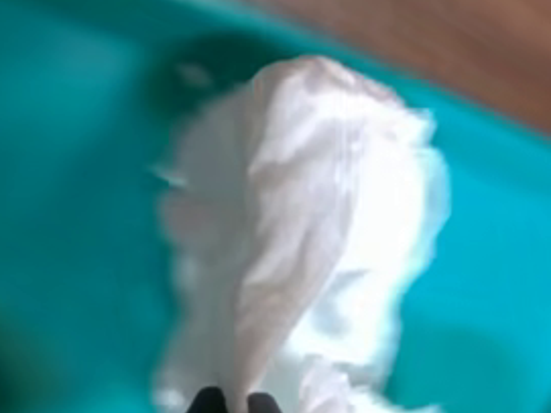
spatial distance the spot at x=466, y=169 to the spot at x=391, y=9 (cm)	5
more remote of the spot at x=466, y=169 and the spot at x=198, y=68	spot at x=466, y=169
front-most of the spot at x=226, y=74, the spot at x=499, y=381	spot at x=226, y=74
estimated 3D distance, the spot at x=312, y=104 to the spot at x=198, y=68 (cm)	3
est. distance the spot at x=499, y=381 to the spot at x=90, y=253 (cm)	13
